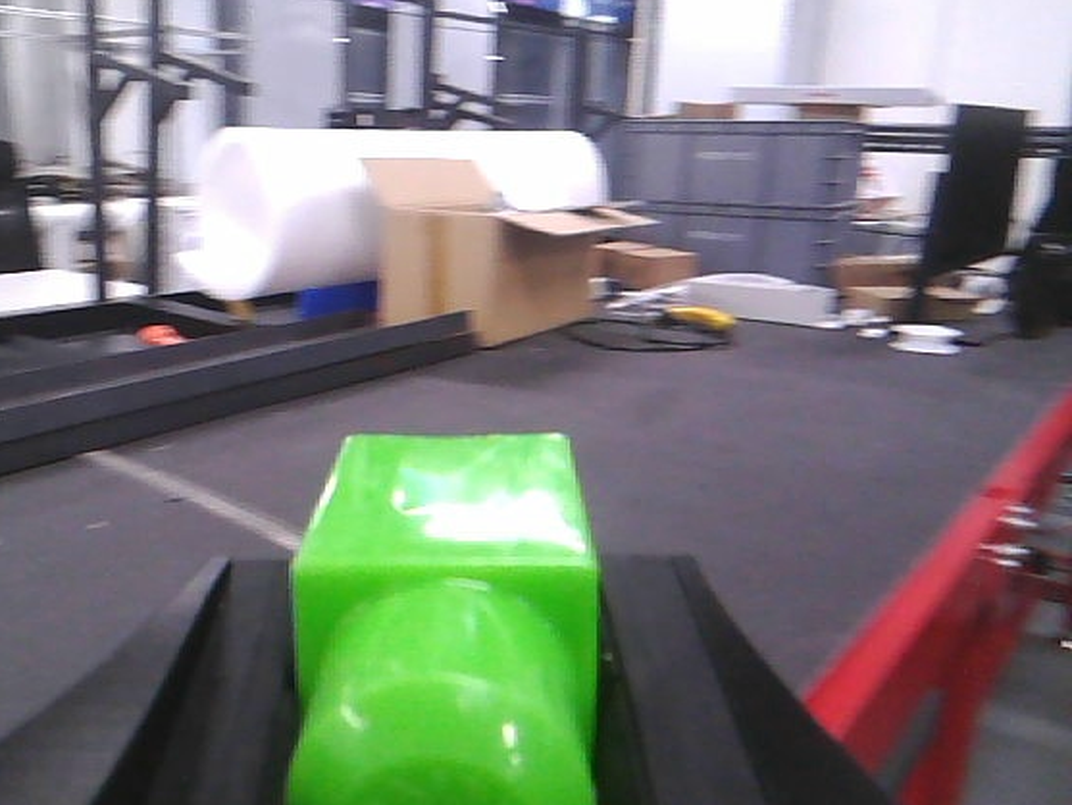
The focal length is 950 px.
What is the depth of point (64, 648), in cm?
74.5
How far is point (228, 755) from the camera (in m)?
0.09
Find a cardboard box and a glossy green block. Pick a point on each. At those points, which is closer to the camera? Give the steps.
Cardboard box: pixel (453, 255), depth: about 170.7 cm
Glossy green block: pixel (445, 565), depth: about 10.0 cm
Compare the depths: 10.0 < 170.7
Closer: glossy green block
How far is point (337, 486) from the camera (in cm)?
11.6
